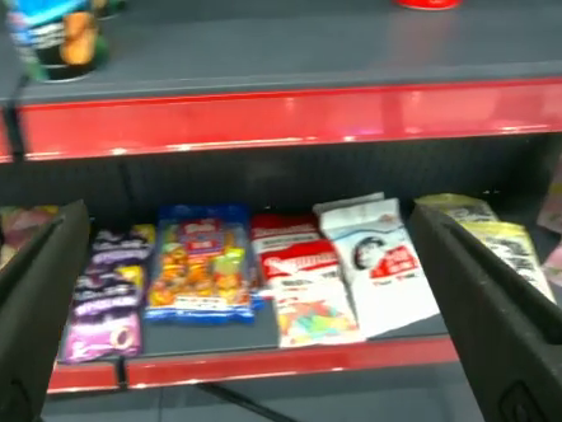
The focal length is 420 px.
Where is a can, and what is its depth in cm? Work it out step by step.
Location: (52, 24)
Edge pixels: (14, 40), (103, 40)
Apparent size = 103 - 14 = 89 px
Actual size ≈ 6.5 cm
Distance from the camera = focal length × actual size / apparent size = 420 × 6.5 / 89 = 30.7 cm
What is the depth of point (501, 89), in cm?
31.5
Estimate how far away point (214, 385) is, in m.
0.975
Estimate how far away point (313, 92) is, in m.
0.311
